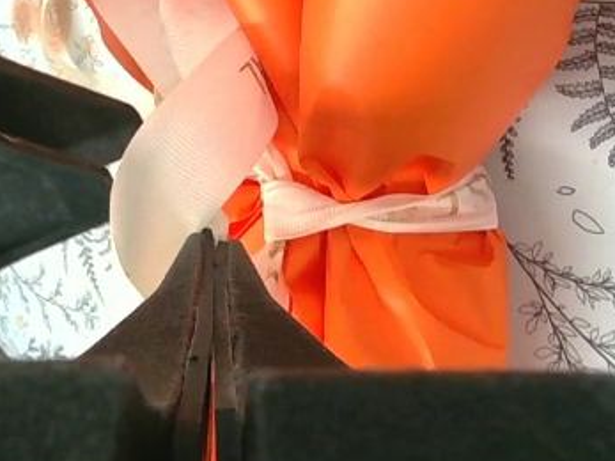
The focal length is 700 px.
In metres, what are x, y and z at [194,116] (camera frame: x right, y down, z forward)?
(-0.026, -0.027, 0.159)

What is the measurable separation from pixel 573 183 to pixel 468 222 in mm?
29

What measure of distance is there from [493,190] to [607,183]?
31 mm

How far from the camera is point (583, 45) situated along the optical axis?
176mm

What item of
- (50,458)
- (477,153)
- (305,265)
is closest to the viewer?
(50,458)

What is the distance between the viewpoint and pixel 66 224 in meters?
0.16

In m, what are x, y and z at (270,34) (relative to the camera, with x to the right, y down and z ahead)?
(-0.009, -0.046, 0.162)

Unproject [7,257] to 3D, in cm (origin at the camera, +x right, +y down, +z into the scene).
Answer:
(-7.3, 0.7, 16.5)

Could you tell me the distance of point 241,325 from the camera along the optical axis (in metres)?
0.10

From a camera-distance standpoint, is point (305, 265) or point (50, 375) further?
point (305, 265)

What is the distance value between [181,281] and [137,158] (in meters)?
0.06

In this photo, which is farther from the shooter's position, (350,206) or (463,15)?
(350,206)

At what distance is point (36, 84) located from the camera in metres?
0.19

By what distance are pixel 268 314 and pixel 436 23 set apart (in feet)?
0.22

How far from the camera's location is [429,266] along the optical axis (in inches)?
7.01

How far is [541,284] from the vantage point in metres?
0.20

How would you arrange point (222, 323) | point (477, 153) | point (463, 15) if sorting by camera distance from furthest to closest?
point (477, 153), point (463, 15), point (222, 323)

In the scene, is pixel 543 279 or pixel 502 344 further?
pixel 543 279

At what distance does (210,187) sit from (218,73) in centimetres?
2.8

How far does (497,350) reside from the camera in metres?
0.17

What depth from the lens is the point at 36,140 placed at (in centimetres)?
19.5

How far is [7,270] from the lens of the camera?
1.545 feet

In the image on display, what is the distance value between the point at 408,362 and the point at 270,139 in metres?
0.06
